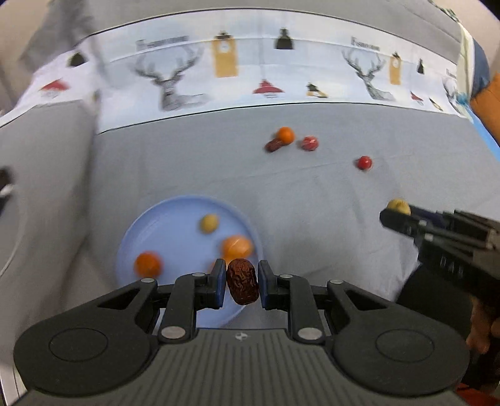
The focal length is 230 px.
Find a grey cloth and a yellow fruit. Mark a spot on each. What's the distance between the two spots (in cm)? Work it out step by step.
Grey cloth: at (312, 203), depth: about 38.2 cm
Yellow fruit: at (208, 223), depth: about 33.2 cm
Difference across the image: about 17.0 cm
Depth difference = 38.2 - 33.2 = 5.0 cm
Straight-line distance = sqrt(difference across the image^2 + depth difference^2) = sqrt(17.0^2 + 5.0^2) = 17.7 cm
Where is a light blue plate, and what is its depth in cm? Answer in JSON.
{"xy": [175, 219], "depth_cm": 34.5}
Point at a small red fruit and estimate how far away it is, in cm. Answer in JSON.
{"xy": [363, 162], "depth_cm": 42.1}
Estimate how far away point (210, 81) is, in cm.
53.6
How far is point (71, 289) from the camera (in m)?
0.234
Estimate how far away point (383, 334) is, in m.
0.052
